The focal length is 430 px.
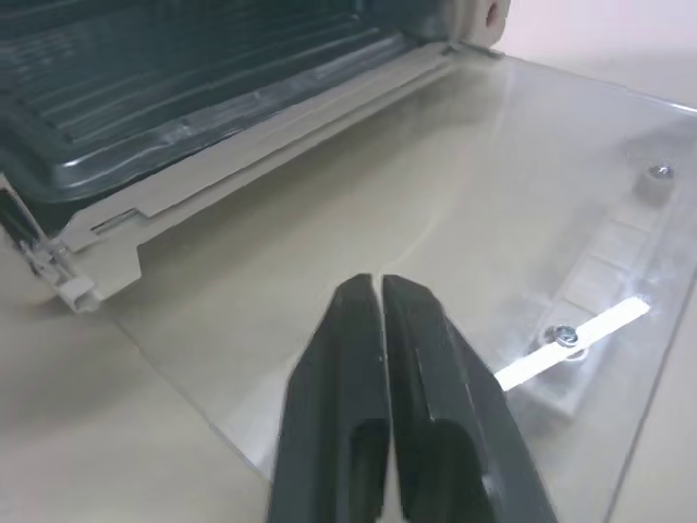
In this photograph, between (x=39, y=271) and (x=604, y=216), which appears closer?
(x=39, y=271)

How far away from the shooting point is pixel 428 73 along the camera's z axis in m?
0.224

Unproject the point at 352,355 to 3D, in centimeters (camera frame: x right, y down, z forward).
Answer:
(0.1, 1.5, 6.8)

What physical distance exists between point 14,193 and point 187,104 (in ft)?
0.252

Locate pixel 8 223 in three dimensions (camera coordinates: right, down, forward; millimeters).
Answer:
(-95, -11, 119)

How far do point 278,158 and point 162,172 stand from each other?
0.040m

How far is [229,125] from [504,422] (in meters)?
0.144

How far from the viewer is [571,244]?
173 mm

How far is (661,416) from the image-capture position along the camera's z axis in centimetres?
11.8

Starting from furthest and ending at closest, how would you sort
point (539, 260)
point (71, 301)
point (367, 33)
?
point (367, 33)
point (539, 260)
point (71, 301)

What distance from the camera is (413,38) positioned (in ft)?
0.801

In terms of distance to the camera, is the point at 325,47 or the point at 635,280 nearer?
the point at 635,280

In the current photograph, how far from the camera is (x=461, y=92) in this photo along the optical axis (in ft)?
0.851

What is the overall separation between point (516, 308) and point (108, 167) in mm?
144

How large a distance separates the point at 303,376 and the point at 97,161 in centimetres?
11.8

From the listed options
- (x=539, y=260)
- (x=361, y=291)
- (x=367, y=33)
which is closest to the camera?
(x=361, y=291)

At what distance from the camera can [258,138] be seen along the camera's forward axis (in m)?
0.154

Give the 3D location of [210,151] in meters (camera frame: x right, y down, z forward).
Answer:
(-0.047, -0.038, 0.146)

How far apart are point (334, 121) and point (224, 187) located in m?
0.061

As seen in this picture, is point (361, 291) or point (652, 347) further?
point (652, 347)

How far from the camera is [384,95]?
201 millimetres

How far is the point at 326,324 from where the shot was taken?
7.7 cm

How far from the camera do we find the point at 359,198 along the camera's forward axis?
189 millimetres
